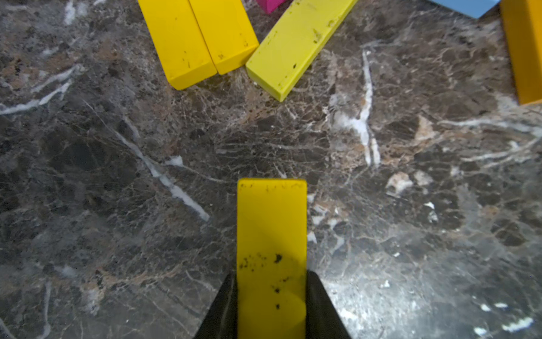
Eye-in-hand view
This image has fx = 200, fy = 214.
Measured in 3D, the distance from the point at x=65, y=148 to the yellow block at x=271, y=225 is 0.15 m.
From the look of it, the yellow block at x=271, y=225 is 0.08 m from the camera.
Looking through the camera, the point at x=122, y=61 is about 0.14 m away.
